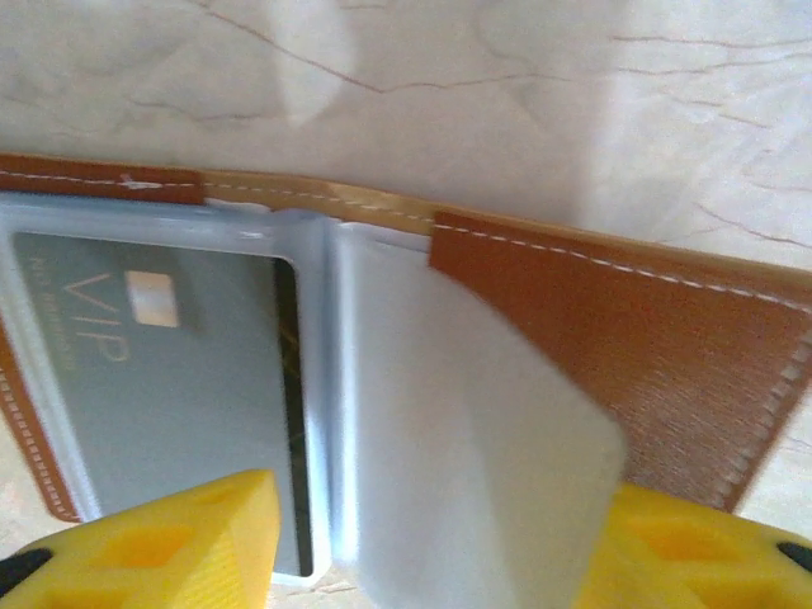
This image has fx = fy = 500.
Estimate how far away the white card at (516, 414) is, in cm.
9.9
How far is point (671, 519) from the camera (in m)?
0.07
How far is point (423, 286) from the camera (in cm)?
8.8
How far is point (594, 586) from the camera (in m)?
0.07
